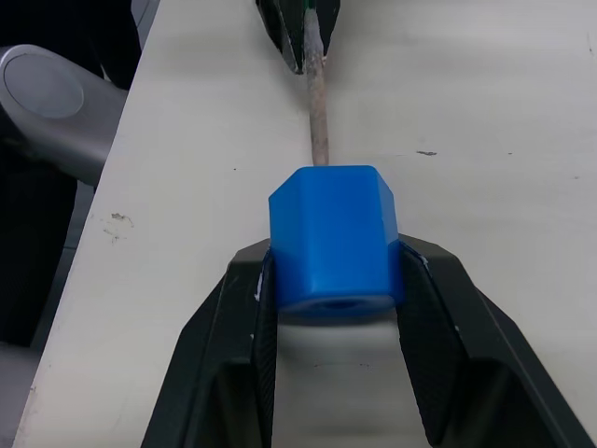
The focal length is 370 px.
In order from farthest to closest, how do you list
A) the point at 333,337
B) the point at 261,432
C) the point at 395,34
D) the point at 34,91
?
the point at 34,91, the point at 395,34, the point at 333,337, the point at 261,432

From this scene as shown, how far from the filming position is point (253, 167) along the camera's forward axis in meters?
0.11

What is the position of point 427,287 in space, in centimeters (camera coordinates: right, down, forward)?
(2.5, 1.3, 7.0)

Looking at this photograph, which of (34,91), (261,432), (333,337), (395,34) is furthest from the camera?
(34,91)

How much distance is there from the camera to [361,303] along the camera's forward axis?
0.08 meters

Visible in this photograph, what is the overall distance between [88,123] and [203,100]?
0.24m

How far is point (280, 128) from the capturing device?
11.9 centimetres

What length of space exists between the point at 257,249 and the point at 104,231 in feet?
0.16

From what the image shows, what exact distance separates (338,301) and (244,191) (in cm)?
4.8

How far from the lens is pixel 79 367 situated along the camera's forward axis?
0.09 meters

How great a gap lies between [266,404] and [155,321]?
4.2cm

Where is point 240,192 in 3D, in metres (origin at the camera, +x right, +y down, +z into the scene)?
(-0.018, -0.008, 0.109)

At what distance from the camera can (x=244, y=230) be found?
0.342 ft

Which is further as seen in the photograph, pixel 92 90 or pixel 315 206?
pixel 92 90

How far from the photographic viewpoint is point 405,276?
0.08 metres

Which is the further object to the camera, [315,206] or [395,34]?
[395,34]

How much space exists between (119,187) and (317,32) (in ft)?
0.24

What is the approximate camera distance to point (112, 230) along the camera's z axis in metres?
0.10

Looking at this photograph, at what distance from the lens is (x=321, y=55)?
0.10 m

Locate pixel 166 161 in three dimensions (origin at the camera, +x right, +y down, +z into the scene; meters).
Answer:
(-0.042, -0.018, 0.113)

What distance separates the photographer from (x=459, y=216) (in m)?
0.10

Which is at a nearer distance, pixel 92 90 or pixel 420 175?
pixel 420 175

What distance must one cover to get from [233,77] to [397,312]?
95 millimetres
